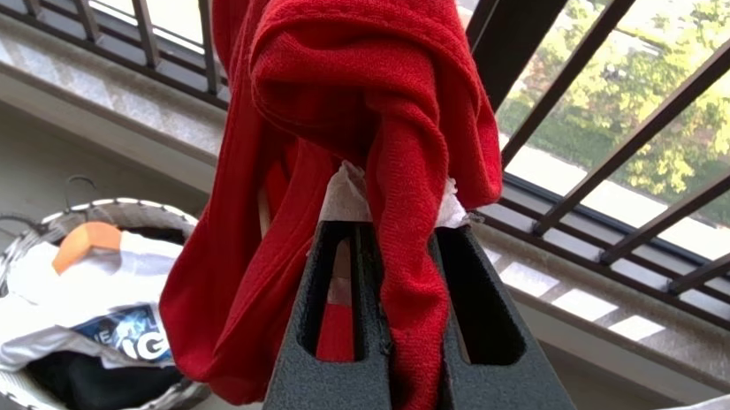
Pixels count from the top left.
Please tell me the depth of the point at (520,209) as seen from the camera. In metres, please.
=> Maybe 0.995 m.
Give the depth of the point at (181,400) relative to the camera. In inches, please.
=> The depth is 32.5 in.
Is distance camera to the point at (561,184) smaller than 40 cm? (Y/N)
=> N
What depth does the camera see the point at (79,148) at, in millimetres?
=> 1258 mm or so.
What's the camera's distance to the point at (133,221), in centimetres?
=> I'd say 90.0 cm.
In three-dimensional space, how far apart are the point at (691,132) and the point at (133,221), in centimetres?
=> That's roughly 80.2 cm.
